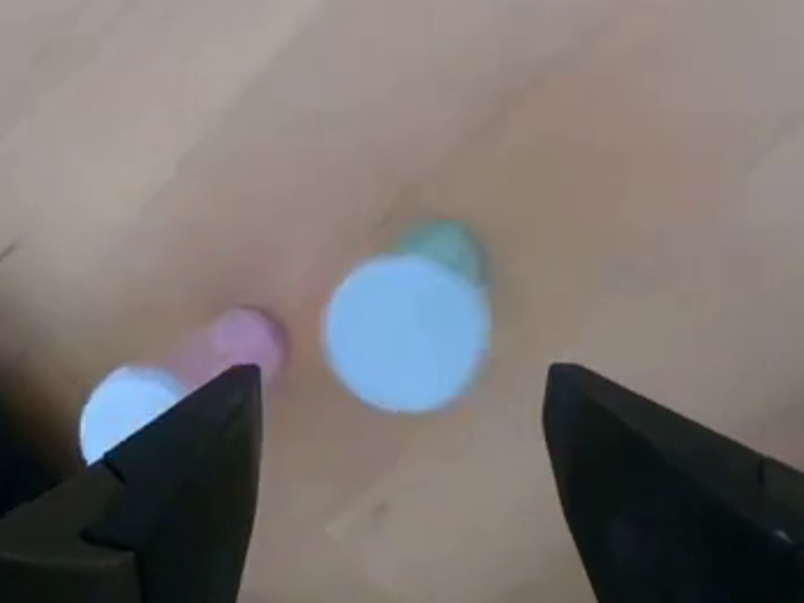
* **claw alignment to the green bottle @ (410, 322):** right: 3 mm and up: 5 mm
* **forward gap from the fingertips along the tool axis to the green bottle @ (410, 322):** 19 mm
